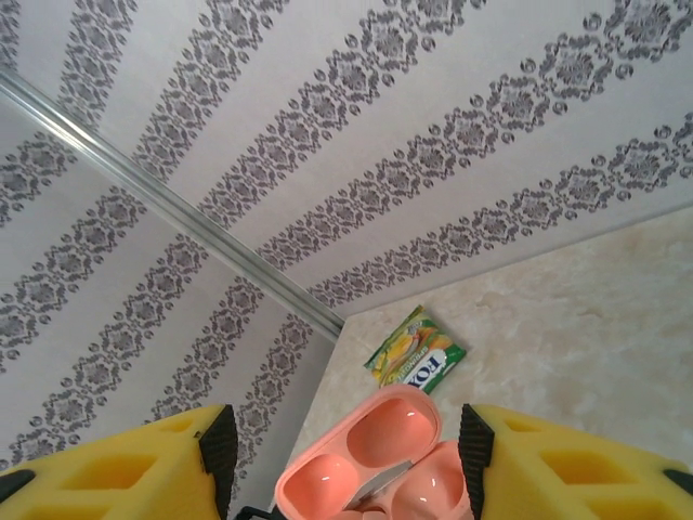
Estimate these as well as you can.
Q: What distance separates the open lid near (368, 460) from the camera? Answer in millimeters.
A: Around 126 mm.
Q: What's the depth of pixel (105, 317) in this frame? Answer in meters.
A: Roughly 0.680 m from the viewpoint.
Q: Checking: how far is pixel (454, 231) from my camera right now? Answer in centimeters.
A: Depth: 60.9 cm.
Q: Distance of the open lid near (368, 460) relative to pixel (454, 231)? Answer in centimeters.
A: That's roughly 51.6 cm.
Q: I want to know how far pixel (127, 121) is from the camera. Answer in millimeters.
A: Pixel (127, 121) sits about 676 mm away.
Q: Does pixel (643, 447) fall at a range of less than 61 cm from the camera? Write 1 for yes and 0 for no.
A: 1
